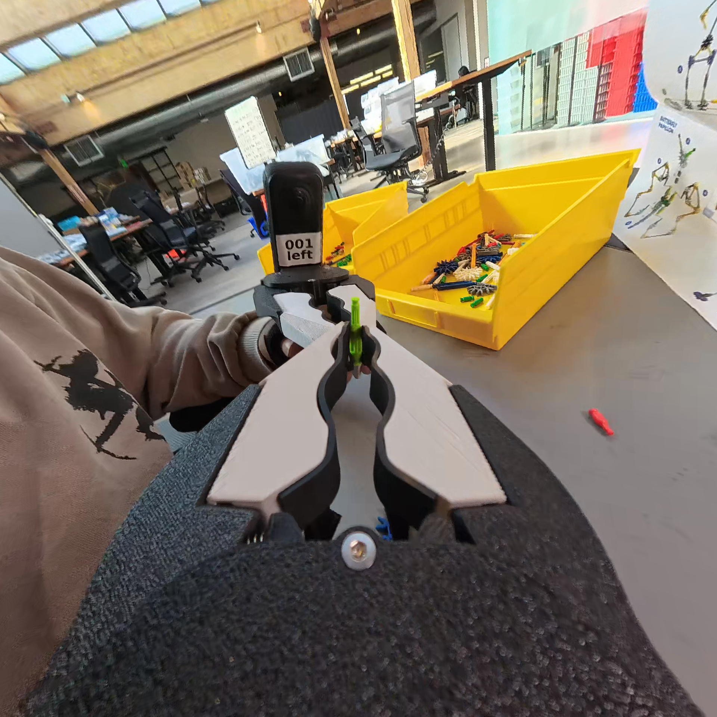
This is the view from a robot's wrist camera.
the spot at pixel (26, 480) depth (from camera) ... 0.18 meters
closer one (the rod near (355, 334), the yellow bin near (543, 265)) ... the rod
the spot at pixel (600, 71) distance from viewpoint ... 3.55 meters
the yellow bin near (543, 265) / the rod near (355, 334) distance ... 0.26 meters
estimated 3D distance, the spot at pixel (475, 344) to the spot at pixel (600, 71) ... 5.40 meters
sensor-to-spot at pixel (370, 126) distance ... 4.03 meters
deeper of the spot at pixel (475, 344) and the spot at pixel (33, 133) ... the spot at pixel (33, 133)
